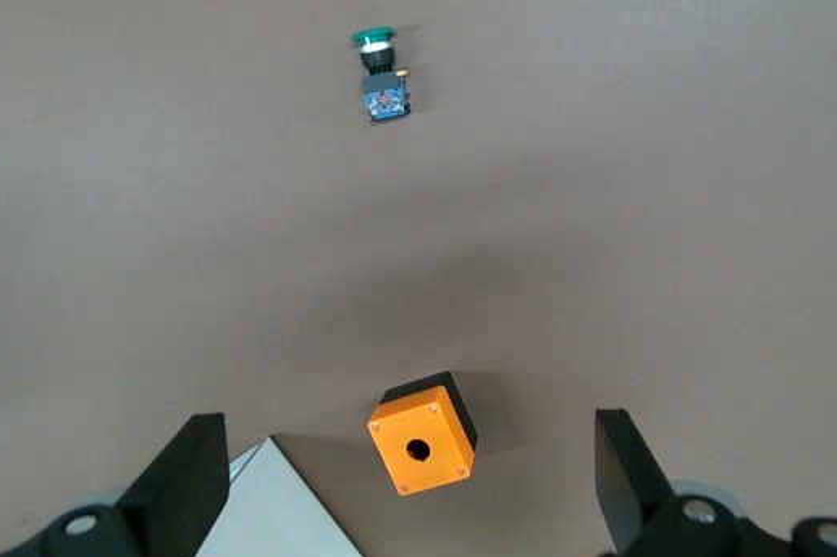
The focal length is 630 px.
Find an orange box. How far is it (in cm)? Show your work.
Position in the image: (422, 430)
Endpoints: (404, 385), (443, 484)
Span in the image = sqrt((443 - 404)^2 + (484 - 385)^2) = 106 px
Actual span ≈ 9.6 cm
Depth = focal length * actual span / span in the image = 630 * 9.6 / 106 = 57.1 cm
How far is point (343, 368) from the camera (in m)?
0.63
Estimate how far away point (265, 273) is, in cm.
62.3
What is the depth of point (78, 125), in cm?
62.5
